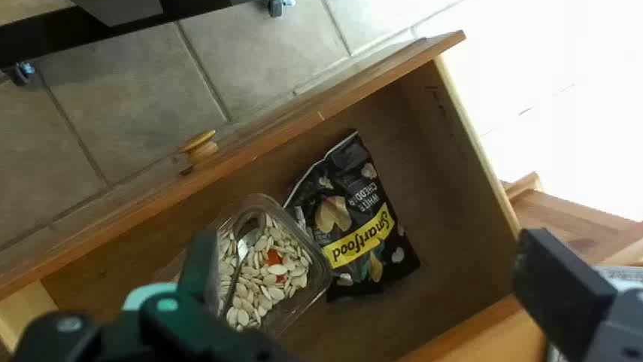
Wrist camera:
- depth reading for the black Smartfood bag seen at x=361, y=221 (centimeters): 61.4
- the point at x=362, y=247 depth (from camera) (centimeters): 61.1
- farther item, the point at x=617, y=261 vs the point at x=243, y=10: point at x=243, y=10
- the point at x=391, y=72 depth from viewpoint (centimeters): 50.5
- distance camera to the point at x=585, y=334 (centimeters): 13.5
